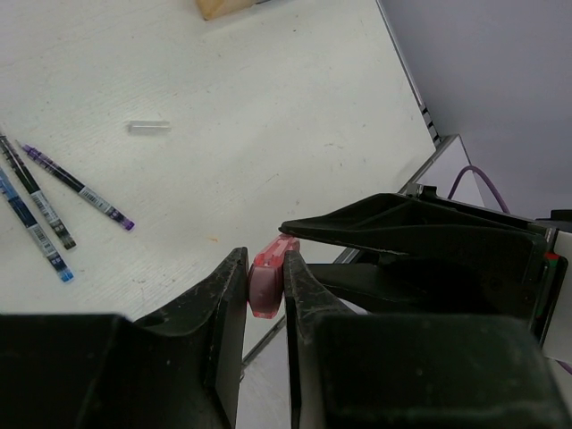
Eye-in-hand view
[request] From the jaws, how far left or right is the blue pen?
A. left 8.5 inches B. right 8.5 inches
[reply] A.
[request] Robot, how far forward along the approach axis is the blue pen from your fingertips?
A. 1.4 inches B. 7.5 inches C. 4.3 inches D. 2.4 inches
[reply] C.
